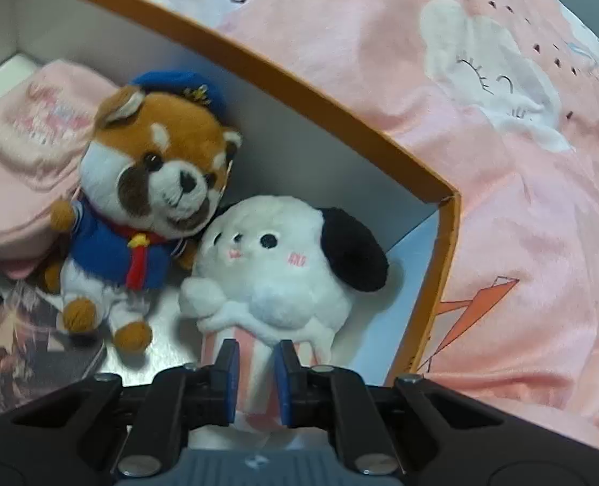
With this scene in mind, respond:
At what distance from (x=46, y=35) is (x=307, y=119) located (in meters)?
0.180

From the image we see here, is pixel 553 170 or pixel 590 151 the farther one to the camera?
pixel 590 151

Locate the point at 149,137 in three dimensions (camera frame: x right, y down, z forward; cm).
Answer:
(-5.9, -4.3, 15.1)

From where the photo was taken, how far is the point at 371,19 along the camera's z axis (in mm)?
282

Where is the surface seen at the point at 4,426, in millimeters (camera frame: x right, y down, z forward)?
(-54, 34, 54)

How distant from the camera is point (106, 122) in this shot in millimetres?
148

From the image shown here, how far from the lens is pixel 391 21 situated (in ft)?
0.991

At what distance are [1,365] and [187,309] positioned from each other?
0.098m

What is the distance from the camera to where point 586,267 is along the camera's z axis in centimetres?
23.0

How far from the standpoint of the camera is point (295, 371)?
0.106 meters

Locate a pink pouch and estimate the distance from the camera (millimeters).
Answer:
(13, 161), 159 millimeters

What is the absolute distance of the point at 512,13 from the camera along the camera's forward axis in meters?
0.385

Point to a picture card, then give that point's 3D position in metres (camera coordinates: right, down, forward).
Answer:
(19, 365), at (-0.131, 0.058, 0.151)

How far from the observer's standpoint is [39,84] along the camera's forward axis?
181 mm

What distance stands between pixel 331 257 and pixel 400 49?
0.785 feet

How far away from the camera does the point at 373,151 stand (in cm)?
17.3

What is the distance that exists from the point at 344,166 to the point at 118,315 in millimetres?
125

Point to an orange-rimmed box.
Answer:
(245, 48)

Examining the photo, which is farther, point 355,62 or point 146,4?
point 355,62

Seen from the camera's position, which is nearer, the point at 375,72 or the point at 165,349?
the point at 165,349

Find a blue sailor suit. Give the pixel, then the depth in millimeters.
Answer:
[104, 254], 161 millimeters
